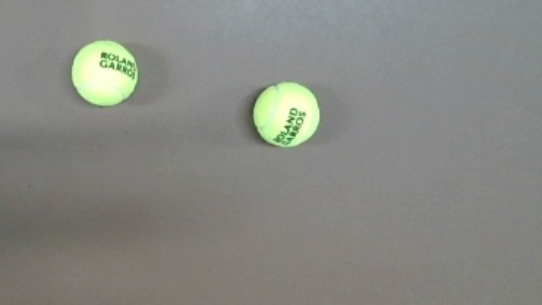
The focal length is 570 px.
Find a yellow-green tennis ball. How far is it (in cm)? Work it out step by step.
Position in the image: (104, 72)
Edge pixels: (105, 41), (105, 106)
Apparent span = 106 - 41 = 65 px
Physical span ≈ 6.5 cm
Depth = focal length · physical span / apparent span = 570 · 6.5 / 65 = 57.0 cm
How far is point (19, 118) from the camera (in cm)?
64.2
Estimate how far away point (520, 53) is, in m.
0.62
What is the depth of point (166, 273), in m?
0.67
